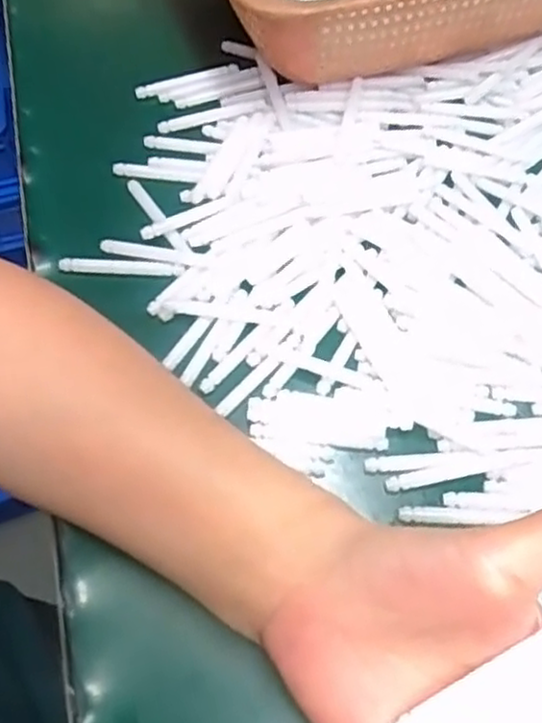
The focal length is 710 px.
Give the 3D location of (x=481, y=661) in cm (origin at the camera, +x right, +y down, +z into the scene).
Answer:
(6.3, 8.8, 21.8)

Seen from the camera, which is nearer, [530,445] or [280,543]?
[280,543]

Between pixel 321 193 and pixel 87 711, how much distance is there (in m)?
0.239

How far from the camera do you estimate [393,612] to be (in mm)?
217

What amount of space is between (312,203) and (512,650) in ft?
0.706

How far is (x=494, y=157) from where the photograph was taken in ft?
1.184

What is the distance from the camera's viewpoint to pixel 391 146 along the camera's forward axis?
0.361 m

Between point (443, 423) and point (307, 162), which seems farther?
point (307, 162)

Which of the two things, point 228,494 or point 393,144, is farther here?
point 393,144

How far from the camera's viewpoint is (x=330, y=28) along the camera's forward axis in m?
0.328

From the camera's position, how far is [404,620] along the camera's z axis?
0.217 m

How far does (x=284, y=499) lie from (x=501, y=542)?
0.242ft

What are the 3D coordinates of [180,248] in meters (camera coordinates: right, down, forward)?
(-0.044, -0.055, 0.344)

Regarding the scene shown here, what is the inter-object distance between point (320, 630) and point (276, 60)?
0.275 m

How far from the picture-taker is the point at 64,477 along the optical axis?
265 mm

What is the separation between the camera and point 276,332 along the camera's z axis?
12.86 inches

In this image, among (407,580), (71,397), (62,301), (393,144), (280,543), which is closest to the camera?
(407,580)

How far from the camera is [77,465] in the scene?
263 millimetres

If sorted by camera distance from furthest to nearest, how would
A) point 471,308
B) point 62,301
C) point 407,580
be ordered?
point 471,308, point 62,301, point 407,580

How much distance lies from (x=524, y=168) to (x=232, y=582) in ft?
0.832

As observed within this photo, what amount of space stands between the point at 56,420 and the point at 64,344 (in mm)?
30

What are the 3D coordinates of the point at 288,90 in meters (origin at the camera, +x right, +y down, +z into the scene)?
(0.010, -0.149, 0.378)

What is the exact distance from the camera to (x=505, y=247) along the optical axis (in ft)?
1.108
